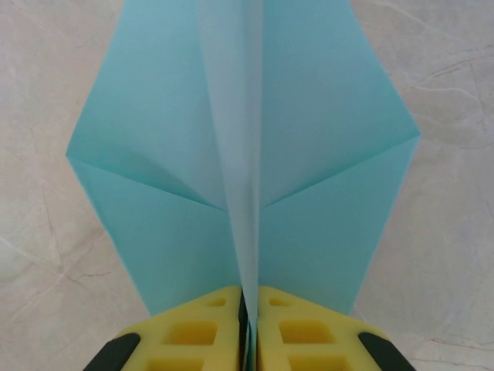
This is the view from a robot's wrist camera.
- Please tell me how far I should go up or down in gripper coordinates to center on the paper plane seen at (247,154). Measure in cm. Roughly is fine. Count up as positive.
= 4
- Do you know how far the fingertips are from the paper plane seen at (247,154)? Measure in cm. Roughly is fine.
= 4
